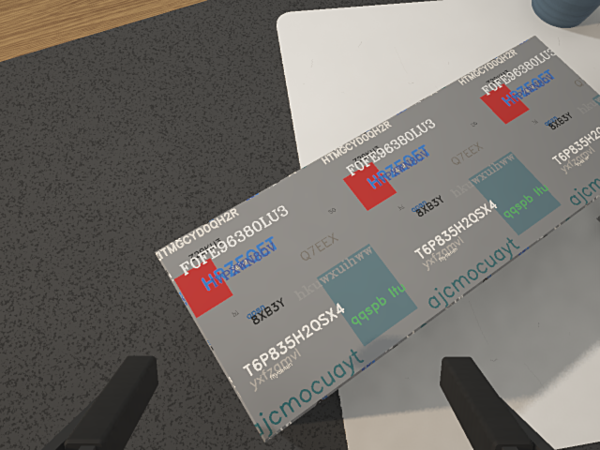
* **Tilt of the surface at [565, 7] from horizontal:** 85 deg
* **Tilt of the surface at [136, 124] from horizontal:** 0 deg
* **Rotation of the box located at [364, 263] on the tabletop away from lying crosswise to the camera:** 34 deg
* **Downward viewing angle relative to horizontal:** 68 deg
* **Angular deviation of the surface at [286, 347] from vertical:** 90 deg
